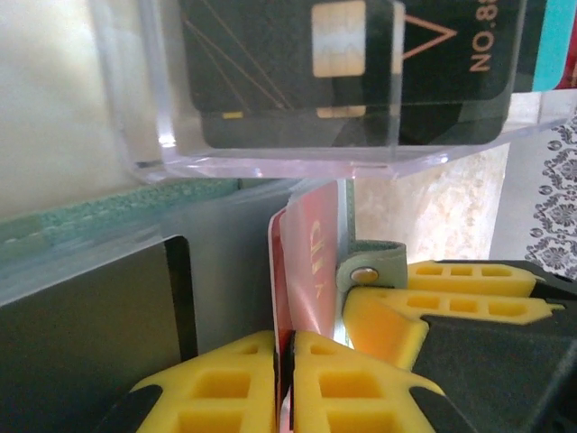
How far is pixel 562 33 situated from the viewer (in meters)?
0.077

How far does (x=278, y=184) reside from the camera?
103 millimetres

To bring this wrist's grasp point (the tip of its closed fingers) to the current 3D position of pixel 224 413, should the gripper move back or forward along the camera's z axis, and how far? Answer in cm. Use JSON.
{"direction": "back", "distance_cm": 3.6}

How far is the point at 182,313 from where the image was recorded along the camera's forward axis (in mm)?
82

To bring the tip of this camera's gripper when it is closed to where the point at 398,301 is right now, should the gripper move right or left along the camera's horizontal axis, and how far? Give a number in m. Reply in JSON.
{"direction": "right", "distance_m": 0.037}

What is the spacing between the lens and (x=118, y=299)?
0.069 meters

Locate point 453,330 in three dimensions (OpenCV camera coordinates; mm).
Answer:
(47, 30, 96)

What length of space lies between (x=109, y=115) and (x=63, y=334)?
0.040 metres

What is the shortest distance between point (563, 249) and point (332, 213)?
512mm

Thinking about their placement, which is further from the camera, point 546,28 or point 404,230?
point 404,230

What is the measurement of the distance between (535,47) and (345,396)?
0.085 metres

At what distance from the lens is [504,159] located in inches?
16.75

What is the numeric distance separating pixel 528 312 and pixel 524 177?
1.574ft

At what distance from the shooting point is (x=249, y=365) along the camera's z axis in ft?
0.235

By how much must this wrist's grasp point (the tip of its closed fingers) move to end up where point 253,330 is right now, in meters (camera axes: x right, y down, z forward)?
(-0.009, -0.002, 0.009)

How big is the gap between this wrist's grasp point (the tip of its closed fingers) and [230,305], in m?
0.019

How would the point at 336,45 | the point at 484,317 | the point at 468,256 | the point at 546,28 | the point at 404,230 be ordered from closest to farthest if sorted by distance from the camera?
1. the point at 336,45
2. the point at 546,28
3. the point at 484,317
4. the point at 404,230
5. the point at 468,256

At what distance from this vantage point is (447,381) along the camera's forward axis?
98 millimetres

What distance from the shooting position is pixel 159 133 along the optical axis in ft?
0.237

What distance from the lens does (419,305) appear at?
0.117m

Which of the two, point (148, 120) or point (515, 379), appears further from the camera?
point (515, 379)

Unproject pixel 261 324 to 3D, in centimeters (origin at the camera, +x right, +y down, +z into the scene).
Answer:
(-0.6, 3.1, 10.6)

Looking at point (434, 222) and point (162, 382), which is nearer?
point (162, 382)

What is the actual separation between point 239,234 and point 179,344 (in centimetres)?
3.0

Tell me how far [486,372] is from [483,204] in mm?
324

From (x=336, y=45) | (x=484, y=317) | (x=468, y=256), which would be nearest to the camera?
(x=336, y=45)

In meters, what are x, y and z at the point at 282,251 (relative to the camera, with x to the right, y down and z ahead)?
(0.000, 0.008, 0.089)
